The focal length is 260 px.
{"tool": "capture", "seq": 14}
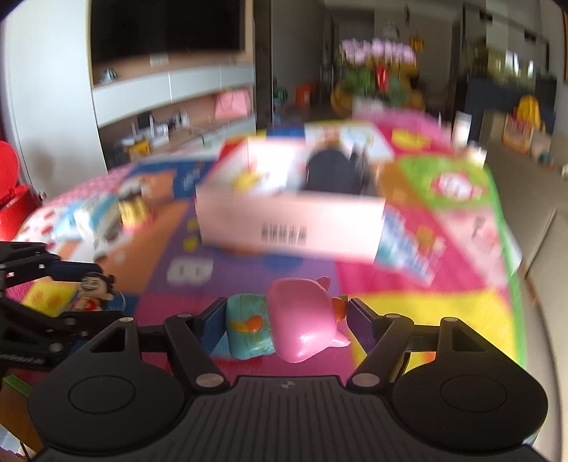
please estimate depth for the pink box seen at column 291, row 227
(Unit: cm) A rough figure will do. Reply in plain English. I'd say 26 centimetres.
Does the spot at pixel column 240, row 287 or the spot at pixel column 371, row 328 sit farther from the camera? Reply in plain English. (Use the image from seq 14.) Looks like the spot at pixel column 240, row 287.
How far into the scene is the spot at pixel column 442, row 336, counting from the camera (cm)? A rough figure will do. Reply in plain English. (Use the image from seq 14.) It's roughly 7 centimetres from the lens.
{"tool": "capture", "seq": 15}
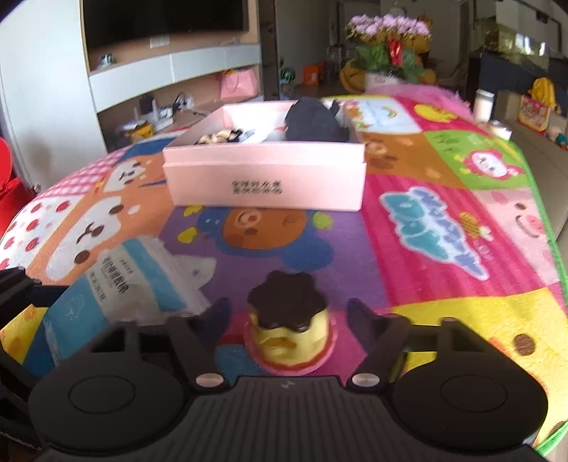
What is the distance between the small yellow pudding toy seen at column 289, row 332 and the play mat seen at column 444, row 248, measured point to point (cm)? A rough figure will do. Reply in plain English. Just about 17 centimetres.
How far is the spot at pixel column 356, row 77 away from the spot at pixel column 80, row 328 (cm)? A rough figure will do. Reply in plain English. Roughly 194 centimetres in a straight line.
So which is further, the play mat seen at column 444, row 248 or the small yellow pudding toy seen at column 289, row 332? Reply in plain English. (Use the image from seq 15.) That's the play mat.
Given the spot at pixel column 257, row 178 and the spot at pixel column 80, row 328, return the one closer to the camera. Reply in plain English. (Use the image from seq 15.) It's the spot at pixel column 80, row 328.
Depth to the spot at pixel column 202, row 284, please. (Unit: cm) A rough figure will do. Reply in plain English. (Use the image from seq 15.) The camera is 19 centimetres from the spot at pixel column 202, row 284.
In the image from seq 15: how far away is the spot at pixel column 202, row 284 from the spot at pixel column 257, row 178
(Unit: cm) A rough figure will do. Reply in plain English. The distance is about 11 centimetres.
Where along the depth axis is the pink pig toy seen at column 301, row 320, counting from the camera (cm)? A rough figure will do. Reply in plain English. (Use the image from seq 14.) I'd estimate 11 centimetres.
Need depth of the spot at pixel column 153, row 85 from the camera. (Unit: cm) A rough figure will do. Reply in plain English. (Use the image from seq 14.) Roughly 117 centimetres.
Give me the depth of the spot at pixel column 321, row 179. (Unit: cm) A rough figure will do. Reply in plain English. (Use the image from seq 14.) Roughly 32 centimetres from the viewpoint.
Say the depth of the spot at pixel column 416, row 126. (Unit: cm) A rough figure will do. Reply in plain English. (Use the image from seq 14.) About 69 centimetres from the camera.
